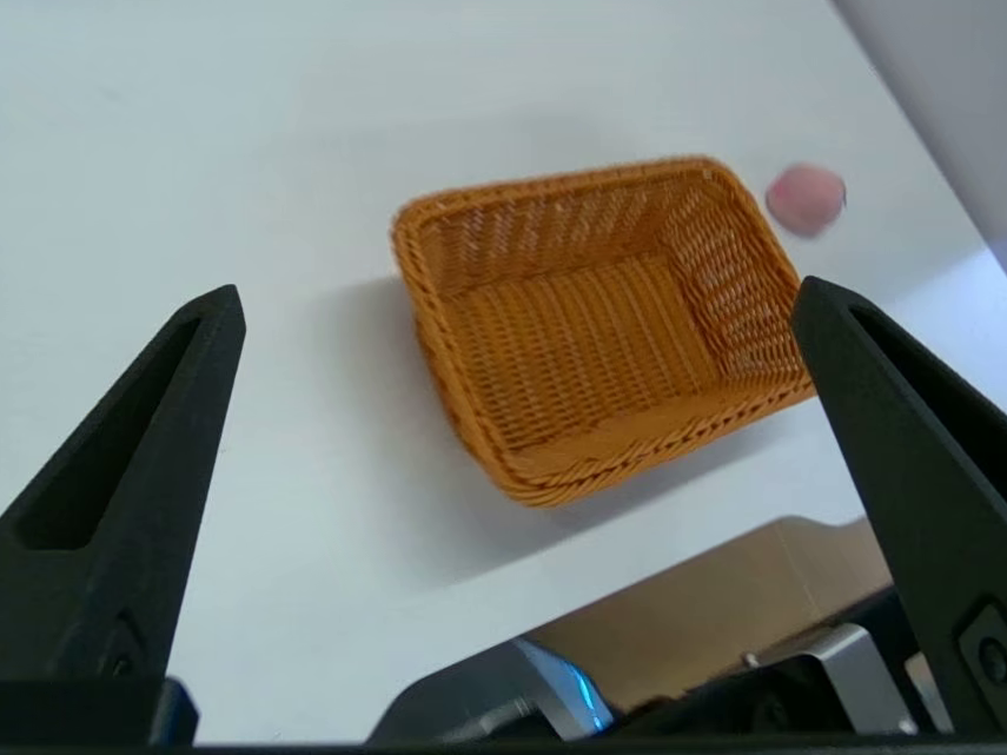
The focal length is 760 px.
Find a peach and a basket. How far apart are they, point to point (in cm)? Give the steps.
Peach: pixel (807, 199), depth ≈ 70.4 cm
Basket: pixel (590, 318), depth ≈ 57.8 cm
Offset across the image ≈ 24.9 cm
Depth offset = 70.4 - 57.8 = 12.6 cm
Straight-line distance = sqrt(offset across the image^2 + depth offset^2) = sqrt(24.9^2 + 12.6^2) = 27.9 cm
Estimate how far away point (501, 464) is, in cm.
40.1
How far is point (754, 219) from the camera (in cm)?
55.9
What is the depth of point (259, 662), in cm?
40.2
